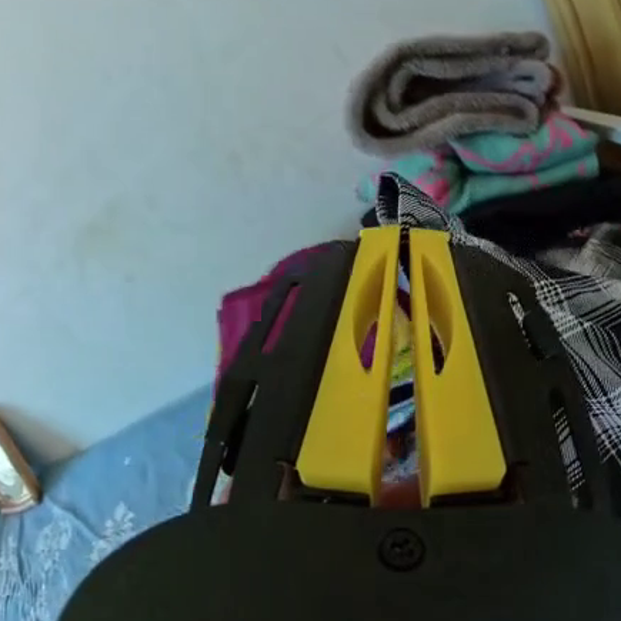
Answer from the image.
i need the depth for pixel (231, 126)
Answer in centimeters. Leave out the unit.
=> 84
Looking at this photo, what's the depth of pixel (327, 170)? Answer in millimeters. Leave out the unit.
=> 905
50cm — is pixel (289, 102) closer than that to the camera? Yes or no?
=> no
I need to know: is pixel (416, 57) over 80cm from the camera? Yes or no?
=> no
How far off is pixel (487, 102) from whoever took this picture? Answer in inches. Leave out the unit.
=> 23
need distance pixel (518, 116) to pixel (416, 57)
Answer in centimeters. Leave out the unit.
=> 23
